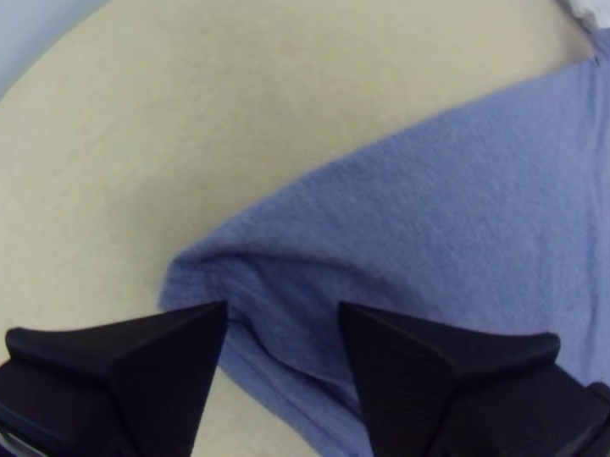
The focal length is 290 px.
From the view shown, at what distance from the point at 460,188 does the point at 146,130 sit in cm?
17.5

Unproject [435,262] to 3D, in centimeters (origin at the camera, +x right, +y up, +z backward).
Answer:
(6.7, -1.7, -13.9)

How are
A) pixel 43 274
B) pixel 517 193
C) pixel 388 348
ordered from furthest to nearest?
1. pixel 517 193
2. pixel 43 274
3. pixel 388 348

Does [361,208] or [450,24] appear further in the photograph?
[450,24]

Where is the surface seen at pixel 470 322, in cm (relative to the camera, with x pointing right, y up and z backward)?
(9.2, -5.1, -13.6)

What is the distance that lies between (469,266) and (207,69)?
182 mm

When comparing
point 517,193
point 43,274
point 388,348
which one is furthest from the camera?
point 517,193

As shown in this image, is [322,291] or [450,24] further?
[450,24]

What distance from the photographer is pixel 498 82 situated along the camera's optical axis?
0.162 meters

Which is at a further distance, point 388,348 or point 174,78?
point 174,78

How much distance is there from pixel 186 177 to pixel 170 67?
0.076m

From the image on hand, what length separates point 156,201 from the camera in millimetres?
132

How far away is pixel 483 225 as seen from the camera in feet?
0.472

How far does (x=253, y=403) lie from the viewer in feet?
0.402

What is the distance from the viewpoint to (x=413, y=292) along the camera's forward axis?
0.136 meters

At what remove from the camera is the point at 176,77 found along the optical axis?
142 mm

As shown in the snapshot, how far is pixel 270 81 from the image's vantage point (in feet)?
0.477

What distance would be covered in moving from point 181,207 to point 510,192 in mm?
189

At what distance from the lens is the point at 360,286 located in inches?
5.26

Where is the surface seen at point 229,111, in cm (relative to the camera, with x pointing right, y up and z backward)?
(-3.9, 6.2, -14.1)

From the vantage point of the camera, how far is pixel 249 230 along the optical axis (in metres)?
0.130

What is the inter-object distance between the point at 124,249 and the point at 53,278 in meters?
0.057

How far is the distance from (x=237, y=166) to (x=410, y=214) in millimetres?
89
